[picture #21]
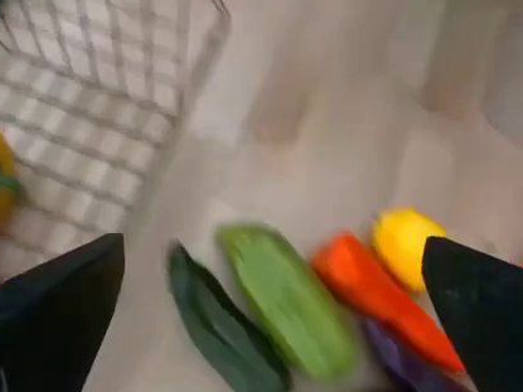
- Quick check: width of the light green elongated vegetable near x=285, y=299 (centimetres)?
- 4.9 cm
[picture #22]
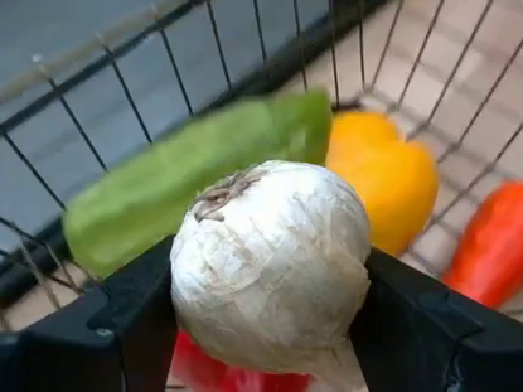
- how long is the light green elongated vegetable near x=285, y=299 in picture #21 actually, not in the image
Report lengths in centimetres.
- 12.6 cm
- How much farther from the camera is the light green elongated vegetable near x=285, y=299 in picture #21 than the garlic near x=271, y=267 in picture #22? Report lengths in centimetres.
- 20.1 cm
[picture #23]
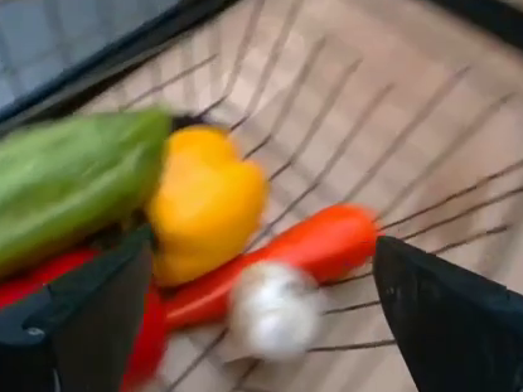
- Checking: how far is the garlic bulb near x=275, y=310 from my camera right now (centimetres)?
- 19.6 cm
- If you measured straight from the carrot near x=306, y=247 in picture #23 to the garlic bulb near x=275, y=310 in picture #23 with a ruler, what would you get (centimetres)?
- 5.3 cm
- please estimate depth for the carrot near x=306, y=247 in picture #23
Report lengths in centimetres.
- 23.8 cm
